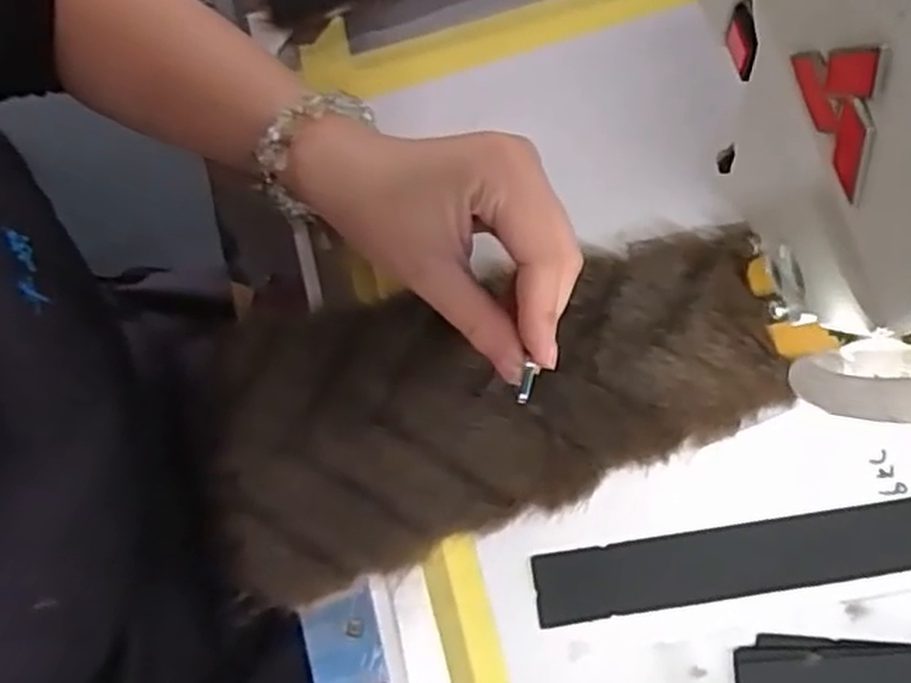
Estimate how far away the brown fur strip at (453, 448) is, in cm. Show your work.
Edge pixels: (208, 474), (770, 323)
Actual size ~ 25.3 cm
Size in the image = sqrt((770 - 208)**2 + (474 - 323)**2) = 582 px
Focal length ~ 830 px
Depth = focal length * actual size / size in the image = 830 * 25.3 / 582 = 36.1 cm
